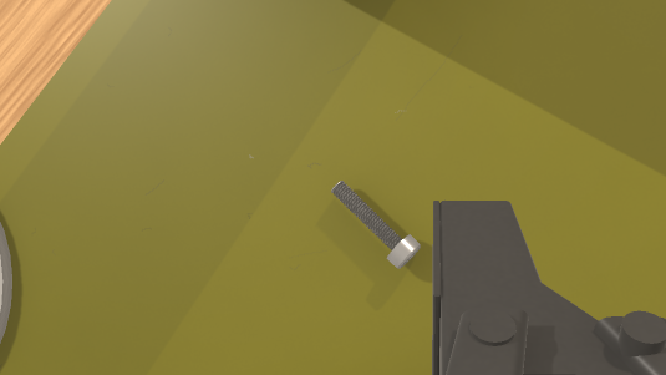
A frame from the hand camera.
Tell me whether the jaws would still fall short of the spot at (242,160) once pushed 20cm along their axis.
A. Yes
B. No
B
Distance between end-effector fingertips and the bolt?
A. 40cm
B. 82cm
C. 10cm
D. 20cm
C
